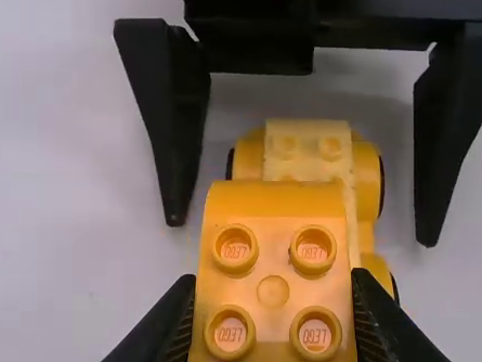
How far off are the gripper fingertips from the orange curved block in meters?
0.012 m
